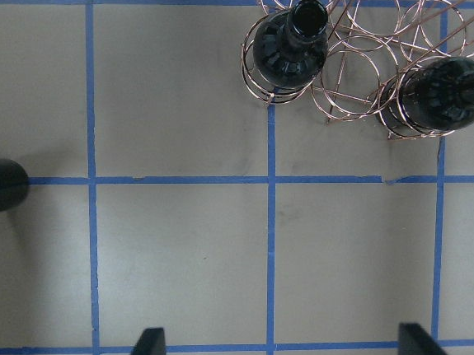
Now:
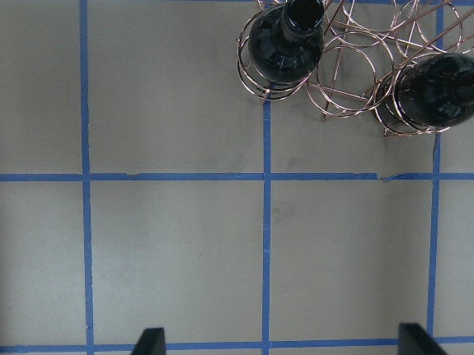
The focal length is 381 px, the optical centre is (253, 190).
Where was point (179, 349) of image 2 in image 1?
[184, 351]
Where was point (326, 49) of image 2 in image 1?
[331, 53]
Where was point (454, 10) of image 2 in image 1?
[458, 13]
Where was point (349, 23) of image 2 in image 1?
[353, 27]
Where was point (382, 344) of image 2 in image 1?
[387, 347]
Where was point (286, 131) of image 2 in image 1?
[290, 134]
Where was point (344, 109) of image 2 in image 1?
[348, 113]
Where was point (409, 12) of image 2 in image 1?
[413, 16]
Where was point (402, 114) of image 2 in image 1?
[406, 118]
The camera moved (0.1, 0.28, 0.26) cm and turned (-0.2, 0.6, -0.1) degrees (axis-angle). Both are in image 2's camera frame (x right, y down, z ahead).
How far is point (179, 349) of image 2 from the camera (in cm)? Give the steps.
Match in image 1: (184, 351)
Lens distortion: small
Without the rotation = (184, 351) rotated by (0.2, -0.6, 0.1) degrees = (180, 350)
Shift in x = 180 − 179 = 1 px, too small to triangulate
Estimated depth ≈ 53.5 cm
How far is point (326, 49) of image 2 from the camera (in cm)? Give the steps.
Match in image 1: (331, 53)
Lens distortion: small
Without the rotation = (331, 53) rotated by (0.2, -0.6, 0.1) degrees = (327, 52)
Shift in y = 52 − 49 = 3 px, too small to triangulate
Estimated depth ≈ 51.4 cm
